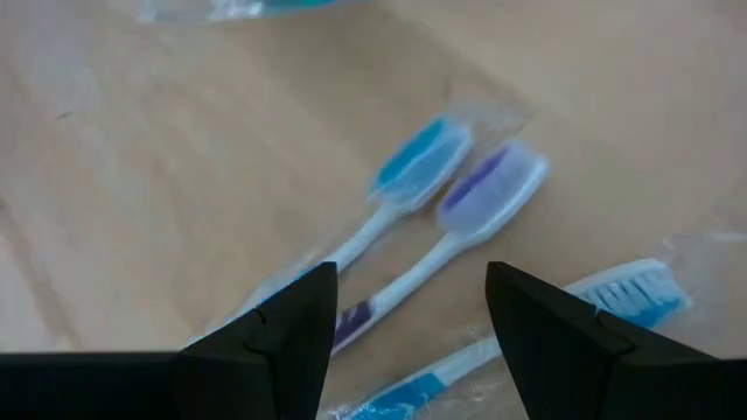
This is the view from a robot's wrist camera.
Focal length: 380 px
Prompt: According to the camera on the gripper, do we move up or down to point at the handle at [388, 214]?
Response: Up

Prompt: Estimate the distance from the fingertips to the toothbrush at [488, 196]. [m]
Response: Roughly 0.033 metres

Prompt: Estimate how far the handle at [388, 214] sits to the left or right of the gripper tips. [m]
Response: Left by 0.006 metres

